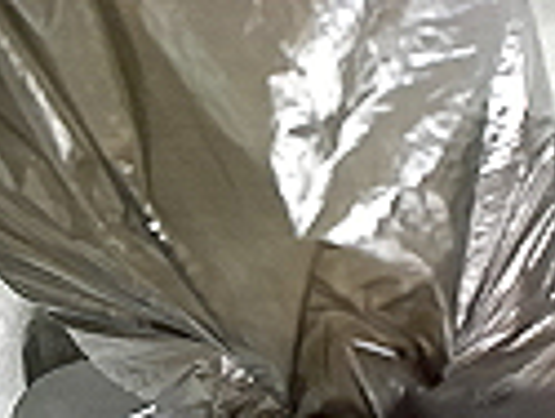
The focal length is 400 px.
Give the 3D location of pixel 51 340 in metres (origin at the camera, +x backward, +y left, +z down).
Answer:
(-0.533, 0.299, 0.173)

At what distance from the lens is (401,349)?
5.21 inches

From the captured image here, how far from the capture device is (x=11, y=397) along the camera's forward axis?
1.794ft

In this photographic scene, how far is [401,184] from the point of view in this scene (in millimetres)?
130

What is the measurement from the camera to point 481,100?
13.6cm

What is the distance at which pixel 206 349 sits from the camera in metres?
0.150

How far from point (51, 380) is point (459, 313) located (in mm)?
427

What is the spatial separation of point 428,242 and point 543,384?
0.078 meters

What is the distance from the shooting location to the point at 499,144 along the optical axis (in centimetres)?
13.7

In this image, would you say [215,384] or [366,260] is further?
[215,384]

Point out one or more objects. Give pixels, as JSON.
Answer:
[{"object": "trash bag", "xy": [202, 153]}]

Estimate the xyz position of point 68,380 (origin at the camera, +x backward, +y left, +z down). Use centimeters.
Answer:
(-40.9, 21.1, 17.3)

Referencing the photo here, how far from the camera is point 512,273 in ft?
0.470

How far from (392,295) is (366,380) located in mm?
29

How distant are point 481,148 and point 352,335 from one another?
0.076 meters

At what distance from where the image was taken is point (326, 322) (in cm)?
13.1

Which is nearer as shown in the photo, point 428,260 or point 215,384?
point 428,260

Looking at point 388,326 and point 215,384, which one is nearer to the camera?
point 388,326
